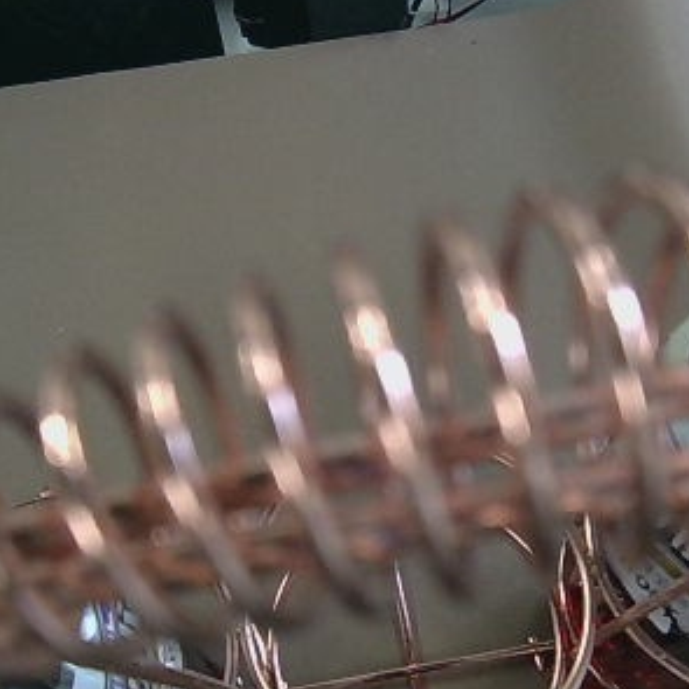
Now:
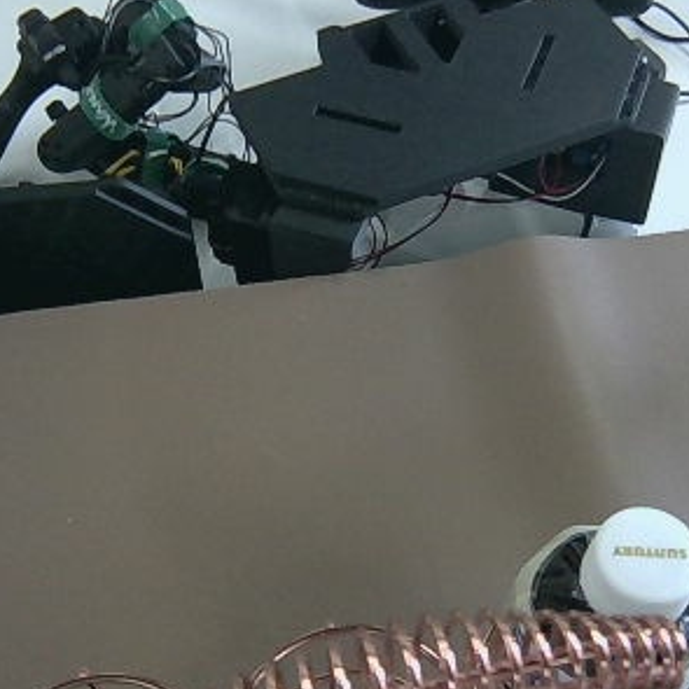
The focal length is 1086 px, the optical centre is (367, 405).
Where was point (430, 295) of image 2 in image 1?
[508, 54]
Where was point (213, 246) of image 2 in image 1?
[240, 21]
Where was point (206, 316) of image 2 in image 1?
[227, 83]
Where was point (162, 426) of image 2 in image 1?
[174, 218]
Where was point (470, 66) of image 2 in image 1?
out of view
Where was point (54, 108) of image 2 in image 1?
out of view
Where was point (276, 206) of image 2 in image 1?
out of view
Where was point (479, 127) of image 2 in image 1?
out of view
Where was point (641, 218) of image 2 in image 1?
out of view
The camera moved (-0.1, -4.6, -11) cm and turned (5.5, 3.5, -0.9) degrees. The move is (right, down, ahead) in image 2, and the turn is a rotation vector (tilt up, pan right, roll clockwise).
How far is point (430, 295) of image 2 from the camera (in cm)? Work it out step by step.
Same point in image 1: (508, 54)
Lens distortion: small
With the camera's turn undone = (508, 54) rotated by (-5.5, -3.5, 0.9) degrees = (443, 169)
Parallax in y = 169 - 295 = -126 px
Pixels from centre = 169 - 405 = -236 px
Depth = (focal length * move down - pixels from centre * move ahead) / parallax = (1086 * (-4.6) - (-236) * (-11)) / (-126) = (-4995.6 - 2596) / (-126) = -7591.6 / (-126) = 60.3 cm
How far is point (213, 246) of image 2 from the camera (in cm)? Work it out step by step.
Same point in image 1: (240, 21)
Lens distortion: small
With the camera's turn undone = (240, 21) rotated by (-5.5, -3.5, 0.9) degrees = (182, 130)
Parallax in y = 130 - 246 = -116 px
Pixels from centre = 130 - 405 = -275 px
Depth = (focal length * move down - pixels from centre * move ahead) / parallax = (1086 * (-4.6) - (-275) * (-11)) / (-116) = (-4995.6 - 3025) / (-116) = -8020.6 / (-116) = 69.1 cm
